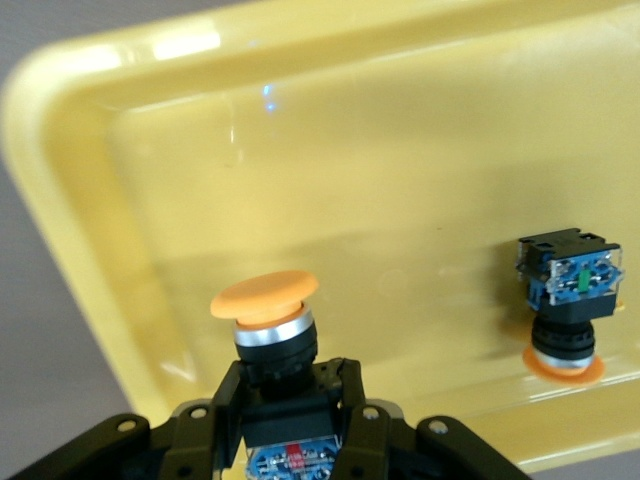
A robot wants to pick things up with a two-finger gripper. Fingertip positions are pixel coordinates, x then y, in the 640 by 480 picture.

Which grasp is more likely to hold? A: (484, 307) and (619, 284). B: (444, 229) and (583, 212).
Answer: A

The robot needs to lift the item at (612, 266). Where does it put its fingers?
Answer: [[493, 323], [624, 239]]

